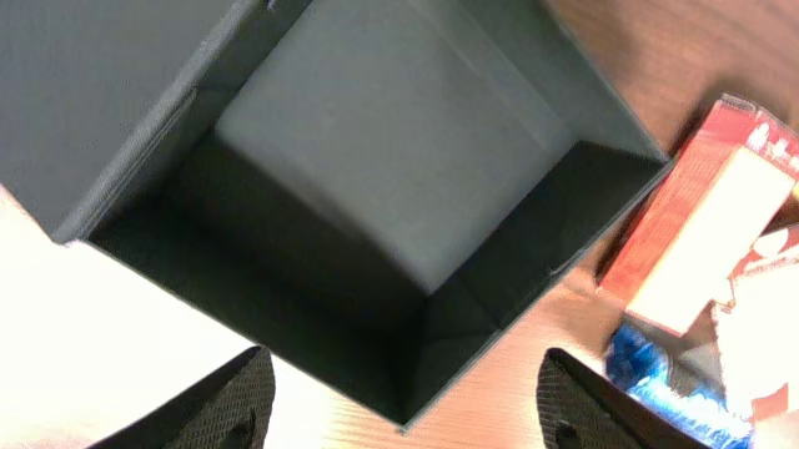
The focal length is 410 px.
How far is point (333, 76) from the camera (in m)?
0.230
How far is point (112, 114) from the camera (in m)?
0.144
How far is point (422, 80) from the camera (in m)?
0.238
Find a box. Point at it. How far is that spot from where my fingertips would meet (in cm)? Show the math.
Where the fingertips would meet: pixel (398, 368), depth ~ 9.5 cm
Box: pixel (356, 164), depth ~ 24.8 cm
Forward = object depth - fingertip depth = 24.8 - 9.5 = 15.3 cm
Right of the fingertips ~ -2.7 cm
Down from the fingertips ~ -7.1 cm
Total distance = sqrt(forward**2 + right**2 + down**2) = sqrt(15.3**2 + (-2.7)**2 + (-7.1)**2) = 17.1 cm
